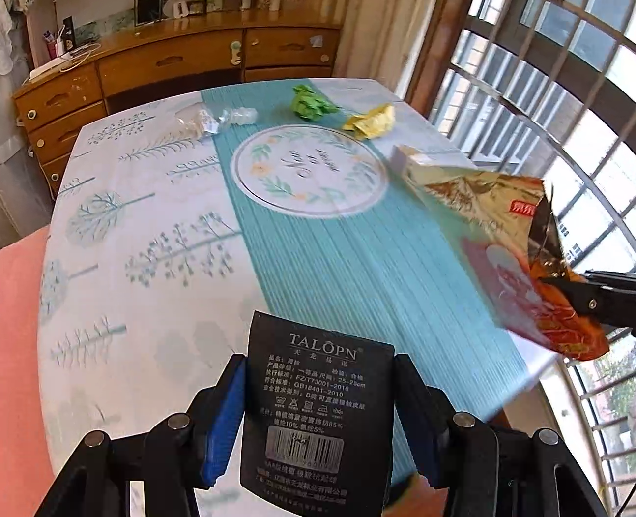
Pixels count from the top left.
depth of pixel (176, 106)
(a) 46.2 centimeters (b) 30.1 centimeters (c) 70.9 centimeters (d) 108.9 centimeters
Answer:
(a)
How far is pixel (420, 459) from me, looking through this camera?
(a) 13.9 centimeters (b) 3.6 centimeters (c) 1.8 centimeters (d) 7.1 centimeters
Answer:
(d)
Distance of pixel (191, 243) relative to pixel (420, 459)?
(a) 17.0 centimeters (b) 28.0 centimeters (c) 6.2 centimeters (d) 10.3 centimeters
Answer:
(b)
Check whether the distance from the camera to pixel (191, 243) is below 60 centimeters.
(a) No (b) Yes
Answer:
(b)
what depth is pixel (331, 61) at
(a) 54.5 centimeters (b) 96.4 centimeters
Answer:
(b)
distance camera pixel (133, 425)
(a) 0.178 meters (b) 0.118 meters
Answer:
(a)
